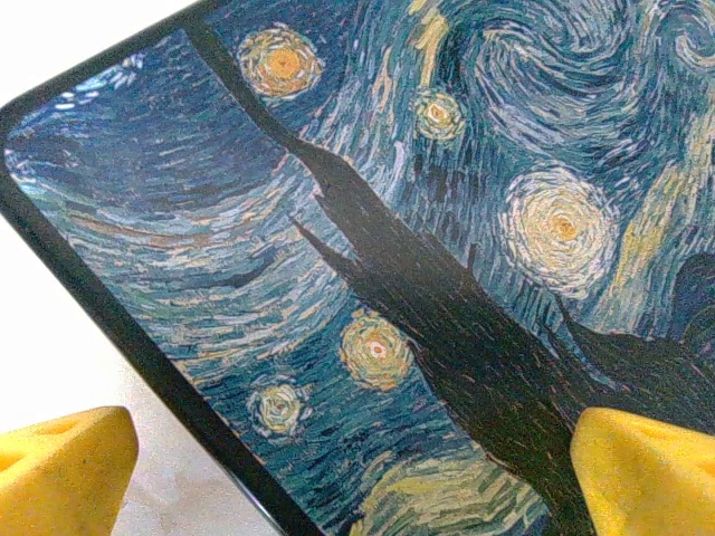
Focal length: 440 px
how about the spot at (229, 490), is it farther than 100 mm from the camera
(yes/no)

yes

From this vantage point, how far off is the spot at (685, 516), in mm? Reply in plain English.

The spot at (685, 516) sits about 65 mm away.

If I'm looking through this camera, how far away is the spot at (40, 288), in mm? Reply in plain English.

Around 148 mm.

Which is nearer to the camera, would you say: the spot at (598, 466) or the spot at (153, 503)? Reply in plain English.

The spot at (598, 466).

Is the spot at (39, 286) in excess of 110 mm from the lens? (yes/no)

yes

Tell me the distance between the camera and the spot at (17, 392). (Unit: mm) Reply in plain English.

The spot at (17, 392) sits about 141 mm away.

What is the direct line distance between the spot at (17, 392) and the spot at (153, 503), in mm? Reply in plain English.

Approximately 57 mm.

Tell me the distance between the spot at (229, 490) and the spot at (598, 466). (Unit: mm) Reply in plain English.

My estimate is 118 mm.

